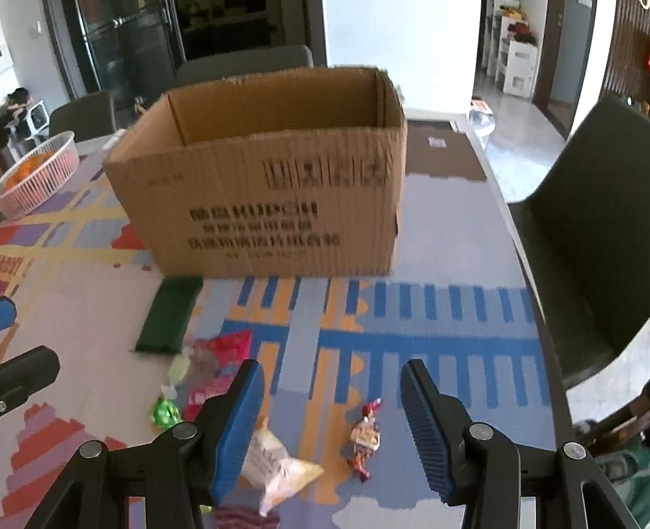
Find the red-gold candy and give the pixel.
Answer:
(366, 438)

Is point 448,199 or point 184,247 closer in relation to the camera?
point 184,247

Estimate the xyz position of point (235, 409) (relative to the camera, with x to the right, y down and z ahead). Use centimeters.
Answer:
(-2.6, 4.1, 8.7)

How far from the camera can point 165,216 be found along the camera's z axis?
25.3 centimetres

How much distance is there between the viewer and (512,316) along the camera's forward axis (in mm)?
265

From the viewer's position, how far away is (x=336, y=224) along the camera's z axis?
257 mm

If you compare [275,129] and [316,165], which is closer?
[316,165]

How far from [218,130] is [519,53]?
3.424 meters

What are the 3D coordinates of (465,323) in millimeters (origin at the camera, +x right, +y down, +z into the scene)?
(120, 50, 266)

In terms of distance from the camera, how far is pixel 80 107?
720mm

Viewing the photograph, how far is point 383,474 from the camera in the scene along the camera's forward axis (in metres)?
0.192

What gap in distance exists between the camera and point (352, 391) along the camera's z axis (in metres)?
0.237

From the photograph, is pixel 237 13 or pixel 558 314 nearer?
pixel 558 314

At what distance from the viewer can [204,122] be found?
333 millimetres

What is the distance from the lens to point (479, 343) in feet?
0.828

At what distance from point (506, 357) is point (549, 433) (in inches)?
2.97

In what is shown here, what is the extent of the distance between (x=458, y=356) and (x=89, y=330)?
362mm

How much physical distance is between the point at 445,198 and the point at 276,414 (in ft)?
1.010
